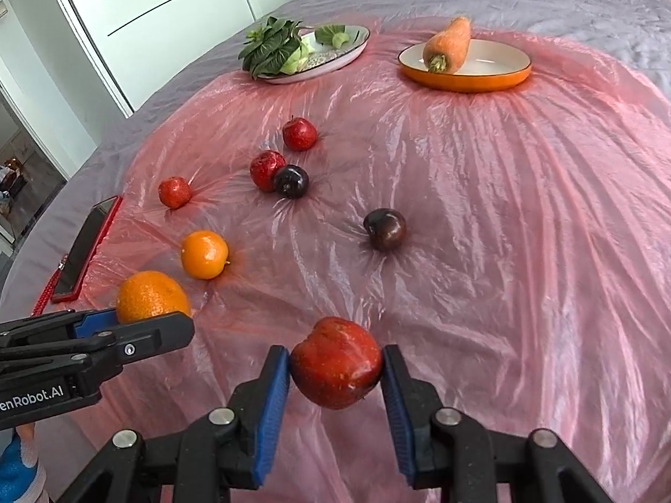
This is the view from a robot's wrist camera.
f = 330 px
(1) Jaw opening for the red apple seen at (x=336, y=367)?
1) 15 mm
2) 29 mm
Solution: 2
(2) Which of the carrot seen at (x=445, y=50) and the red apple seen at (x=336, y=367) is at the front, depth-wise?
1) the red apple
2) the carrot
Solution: 1
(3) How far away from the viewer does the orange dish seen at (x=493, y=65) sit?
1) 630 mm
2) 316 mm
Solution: 2
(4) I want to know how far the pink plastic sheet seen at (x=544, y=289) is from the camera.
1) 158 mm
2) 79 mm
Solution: 1
